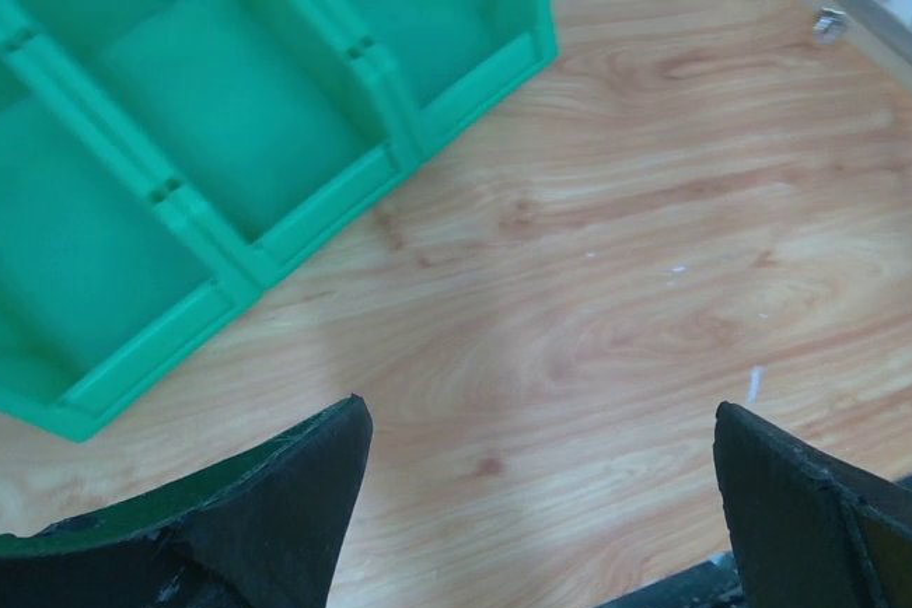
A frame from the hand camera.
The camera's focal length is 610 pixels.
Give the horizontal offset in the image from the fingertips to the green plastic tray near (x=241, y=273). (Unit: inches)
left by 6.4
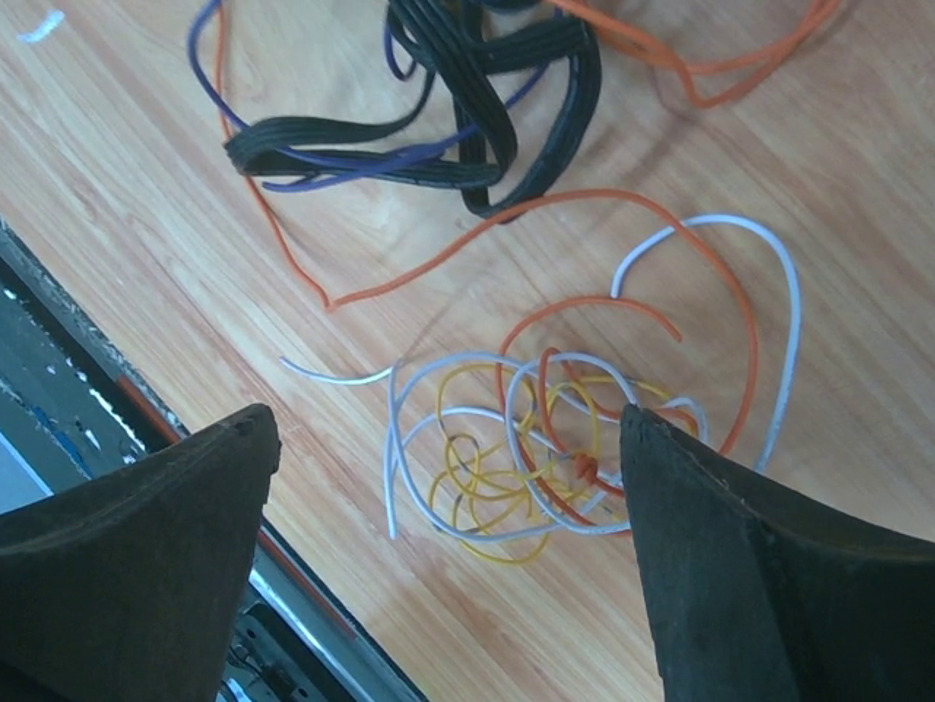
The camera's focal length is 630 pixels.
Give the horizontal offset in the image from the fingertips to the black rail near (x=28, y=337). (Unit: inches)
left by 9.1
